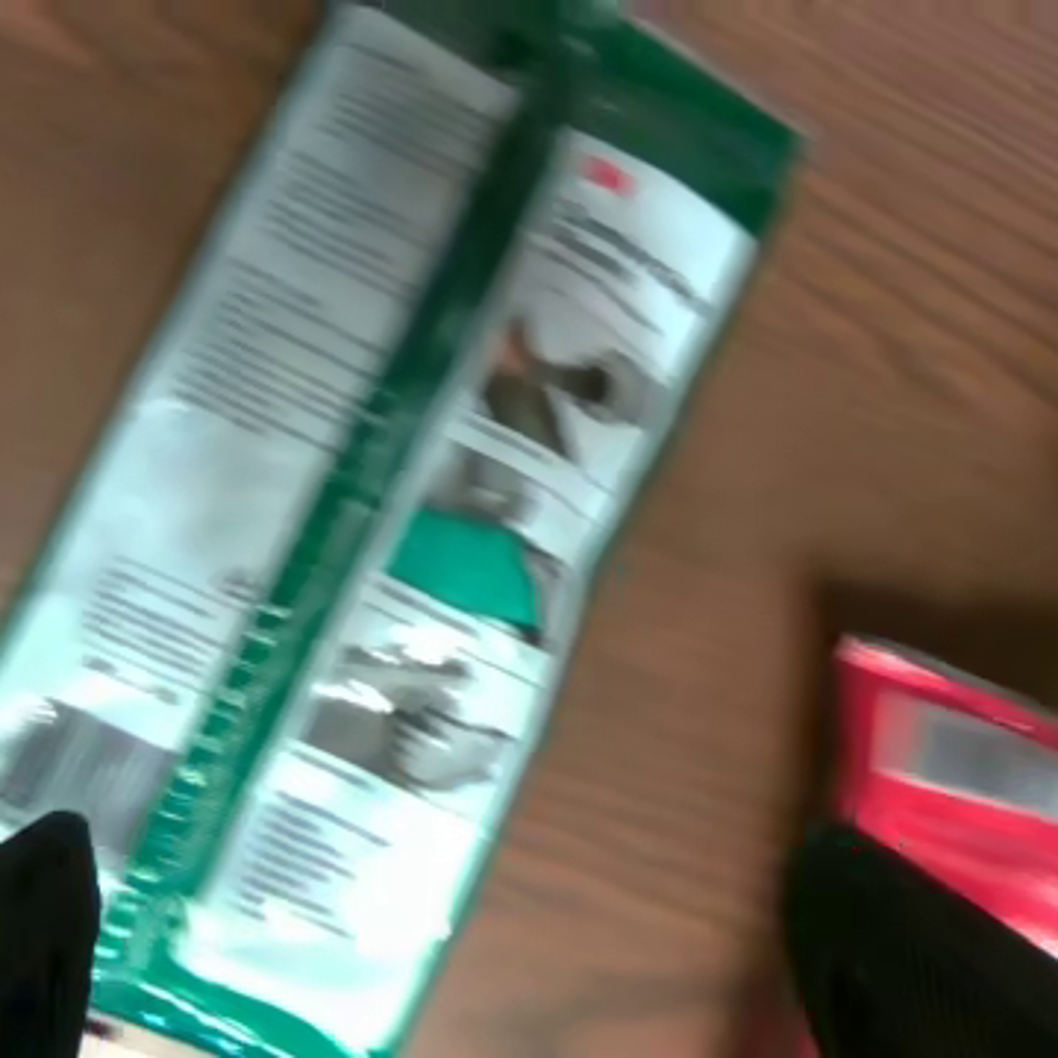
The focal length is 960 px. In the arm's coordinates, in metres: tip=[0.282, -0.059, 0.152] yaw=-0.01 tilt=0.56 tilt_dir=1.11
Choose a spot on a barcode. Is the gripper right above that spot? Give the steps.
Barcode: at (80, 765)
Spot straight below the gripper: (274, 690)
Error right in the picture ≈ -0.046 m
Error up in the picture ≈ -0.017 m
Picture right, in the arm's axes = (cos(yaw), sin(yaw)) = (cos(-0.01), sin(-0.01)) = (1.000, -0.010)
Picture up, in the arm's axes = (-sin(yaw), cos(yaw)) = (0.010, 1.000)
Move = error right × picture right + error up × picture up = -0.046 × (1.000, -0.010) + (-0.017) × (0.010, 1.000) = (-0.046, -0.017) m
New position = tip + move = (0.282, -0.059) + (-0.046, -0.017) = (0.236, -0.076) m
Length of the move = √((-0.046)² + (-0.017)²) = 0.049 m
Lined up (within 0.02 m)? 0.049 ≥ 0.02, so no
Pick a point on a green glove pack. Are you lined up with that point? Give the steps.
Green glove pack: at (263, 689)
Spot straight below the gripper: (274, 690)
Error right in the picture ≈ -0.003 m
Error up in the picture ≈ 0.000 m
Picture right, in the arm's axes = (cos(yaw), sin(yaw)) = (cos(-0.01), sin(-0.01)) = (1.000, -0.010)
Picture up, in the arm's axes = (-sin(yaw), cos(yaw)) = (0.010, 1.000)
Move = error right × picture right + error up × picture up = -0.003 × (1.000, -0.010) + 0.000 × (0.010, 1.000) = (-0.003, 0.000) m
New position = tip + move = (0.282, -0.059) + (-0.003, 0.000) = (0.279, -0.059) m
Length of the move = √((-0.003)² + 0.000²) = 0.003 m
Lined up (within 0.02 m)? 0.003 < 0.02, so yes
